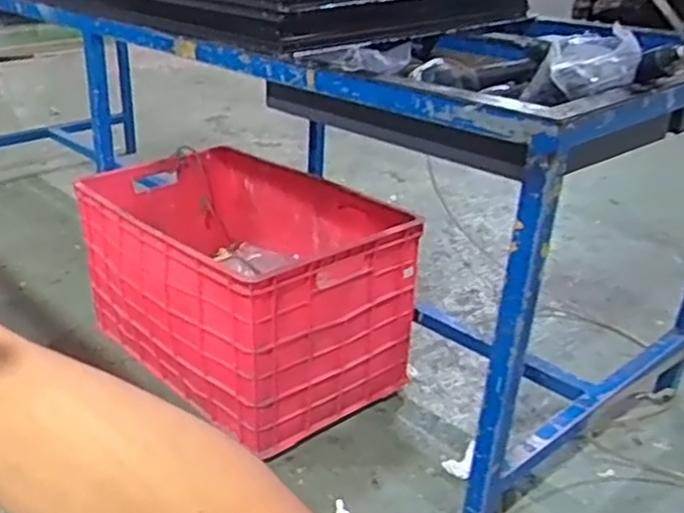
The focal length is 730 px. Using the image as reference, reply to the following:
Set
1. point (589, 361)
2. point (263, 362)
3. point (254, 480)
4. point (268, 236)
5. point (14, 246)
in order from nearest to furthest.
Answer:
1. point (254, 480)
2. point (263, 362)
3. point (589, 361)
4. point (268, 236)
5. point (14, 246)

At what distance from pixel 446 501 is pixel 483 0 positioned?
94.6 centimetres

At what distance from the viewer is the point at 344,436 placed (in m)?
1.478

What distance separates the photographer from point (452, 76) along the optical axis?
1.098 m

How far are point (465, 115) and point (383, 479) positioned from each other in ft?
2.377

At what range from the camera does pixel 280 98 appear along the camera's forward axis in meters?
1.294

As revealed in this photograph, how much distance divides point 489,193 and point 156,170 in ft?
3.350

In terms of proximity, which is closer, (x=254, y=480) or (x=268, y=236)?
(x=254, y=480)

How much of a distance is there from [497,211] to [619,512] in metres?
1.178

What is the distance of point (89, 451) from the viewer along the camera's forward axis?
0.284 metres

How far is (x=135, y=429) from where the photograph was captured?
29.2cm

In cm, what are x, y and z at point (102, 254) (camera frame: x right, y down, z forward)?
(-55.9, -0.5, 166.0)

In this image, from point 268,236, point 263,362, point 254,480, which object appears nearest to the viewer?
point 254,480

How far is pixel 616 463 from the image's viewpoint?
1.391 metres

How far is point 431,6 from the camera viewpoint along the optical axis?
1.443 meters

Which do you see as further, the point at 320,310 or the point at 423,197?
the point at 423,197

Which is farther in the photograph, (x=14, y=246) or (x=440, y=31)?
(x=14, y=246)

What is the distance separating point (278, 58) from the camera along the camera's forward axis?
1237 millimetres

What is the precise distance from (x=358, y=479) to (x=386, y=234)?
0.476 m

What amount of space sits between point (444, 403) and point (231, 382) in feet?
1.591

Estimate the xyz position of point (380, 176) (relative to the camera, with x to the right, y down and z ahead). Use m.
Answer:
(0.132, -0.287, 2.680)

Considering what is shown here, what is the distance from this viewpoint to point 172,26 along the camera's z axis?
5.019ft

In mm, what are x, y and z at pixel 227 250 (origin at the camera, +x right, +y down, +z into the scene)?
(-311, -16, 1956)
